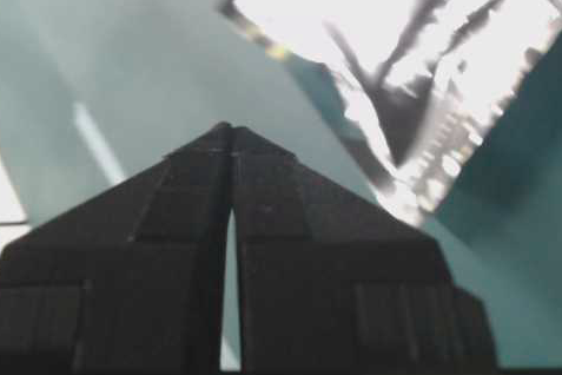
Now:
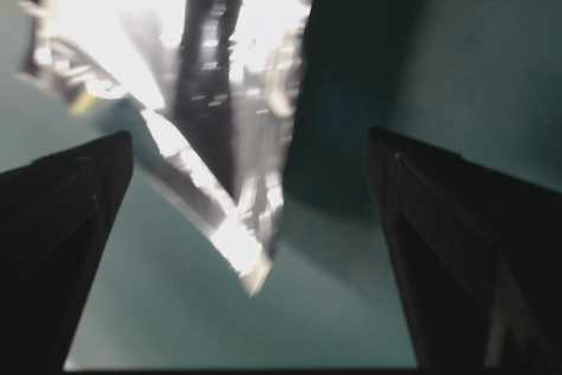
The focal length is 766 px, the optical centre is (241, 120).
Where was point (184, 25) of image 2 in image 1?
[406, 31]
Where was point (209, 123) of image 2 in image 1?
[402, 107]
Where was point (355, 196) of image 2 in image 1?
[511, 194]
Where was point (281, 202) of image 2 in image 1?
[446, 181]
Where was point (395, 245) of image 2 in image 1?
on the gripper
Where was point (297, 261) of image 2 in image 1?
[443, 225]
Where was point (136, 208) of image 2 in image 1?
[299, 149]
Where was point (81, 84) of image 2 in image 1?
[280, 41]
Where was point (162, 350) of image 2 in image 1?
hidden
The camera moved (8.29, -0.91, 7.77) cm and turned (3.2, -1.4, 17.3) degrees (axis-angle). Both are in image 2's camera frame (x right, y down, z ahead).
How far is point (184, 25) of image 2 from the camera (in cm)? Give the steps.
Same point in image 1: (406, 31)
Lens distortion: small
With the camera's turn undone = (406, 31) rotated by (-3.2, 1.4, -17.3) degrees = (397, 25)
Shift in x = 397 - 184 = 213 px
Pixels from centre = 397 - 241 = 156 px
Depth = (focal length * move right - pixels from centre * move ahead) / shift = (766 * 8.29 - 156 * 7.77) / 213 = (6350.14 - 1212.12) / 213 = 5138.02 / 213 = 24.1 cm
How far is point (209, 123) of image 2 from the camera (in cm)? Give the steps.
Same point in image 1: (402, 107)
Lens distortion: small
With the camera's turn undone = (402, 107) rotated by (-3.2, 1.4, -17.3) degrees = (416, 99)
Shift in x = 416 - 209 = 207 px
Pixels from centre = 416 - 241 = 175 px
Depth = (focal length * move right - pixels from centre * move ahead) / shift = (766 * 8.29 - 175 * 7.77) / 207 = (6350.14 - 1359.75) / 207 = 4990.39 / 207 = 24.1 cm
